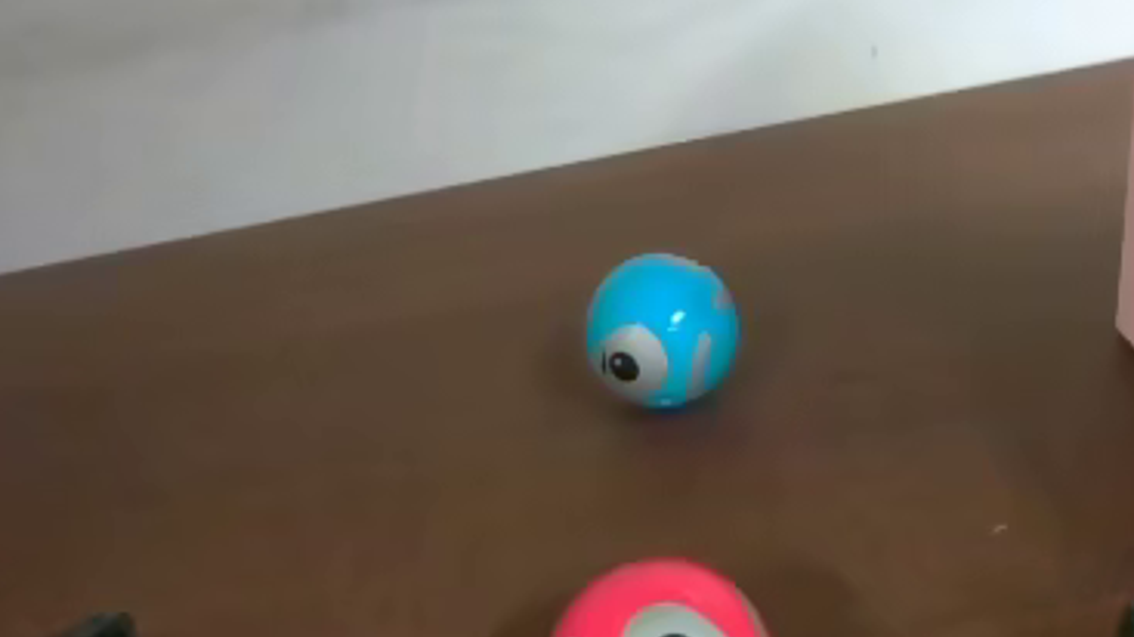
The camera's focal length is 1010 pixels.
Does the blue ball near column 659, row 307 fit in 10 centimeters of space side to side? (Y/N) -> Y
